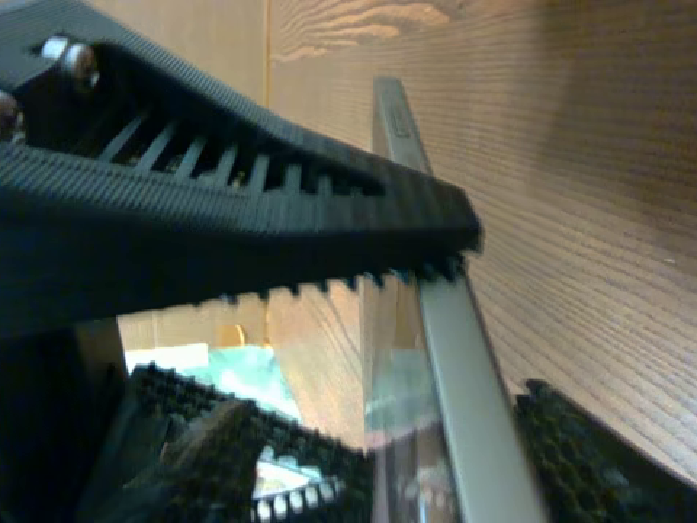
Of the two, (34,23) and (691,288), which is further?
(691,288)

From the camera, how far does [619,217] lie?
0.153m

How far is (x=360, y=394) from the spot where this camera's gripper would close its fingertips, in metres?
0.320

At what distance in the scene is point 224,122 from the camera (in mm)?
72

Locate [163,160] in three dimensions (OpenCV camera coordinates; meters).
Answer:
(-0.028, -0.015, 0.073)

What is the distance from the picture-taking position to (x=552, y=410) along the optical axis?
78 mm

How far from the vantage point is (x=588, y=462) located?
0.063 metres

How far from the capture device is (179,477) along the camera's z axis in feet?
0.217

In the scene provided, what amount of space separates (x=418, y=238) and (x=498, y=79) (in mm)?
175

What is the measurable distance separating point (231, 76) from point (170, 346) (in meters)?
0.463

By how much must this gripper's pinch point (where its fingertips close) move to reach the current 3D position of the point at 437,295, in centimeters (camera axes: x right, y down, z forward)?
(0.8, -3.0, -3.0)

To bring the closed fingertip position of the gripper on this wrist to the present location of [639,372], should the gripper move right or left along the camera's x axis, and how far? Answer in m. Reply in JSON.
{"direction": "right", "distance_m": 0.091}

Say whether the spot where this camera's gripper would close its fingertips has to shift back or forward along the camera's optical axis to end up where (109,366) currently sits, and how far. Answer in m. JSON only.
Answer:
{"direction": "forward", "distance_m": 0.028}

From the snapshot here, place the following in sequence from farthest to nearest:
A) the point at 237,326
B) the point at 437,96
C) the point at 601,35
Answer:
the point at 237,326 → the point at 437,96 → the point at 601,35

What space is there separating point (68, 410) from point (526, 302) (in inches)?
6.59

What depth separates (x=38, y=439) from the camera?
102 mm

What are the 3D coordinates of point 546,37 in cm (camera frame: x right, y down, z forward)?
(7.7, -8.8, 17.9)

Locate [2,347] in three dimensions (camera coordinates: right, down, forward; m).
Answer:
(-0.063, 0.016, 0.088)

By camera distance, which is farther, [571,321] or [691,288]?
[571,321]

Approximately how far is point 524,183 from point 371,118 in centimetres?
17.8

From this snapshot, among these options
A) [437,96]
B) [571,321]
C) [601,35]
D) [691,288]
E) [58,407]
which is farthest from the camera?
[437,96]

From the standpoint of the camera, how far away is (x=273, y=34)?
0.659m

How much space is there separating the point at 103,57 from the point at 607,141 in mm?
151

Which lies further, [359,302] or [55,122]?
[359,302]

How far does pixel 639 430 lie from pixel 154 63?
0.170m

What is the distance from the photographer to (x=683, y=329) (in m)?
0.134

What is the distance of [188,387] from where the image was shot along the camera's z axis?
0.137m
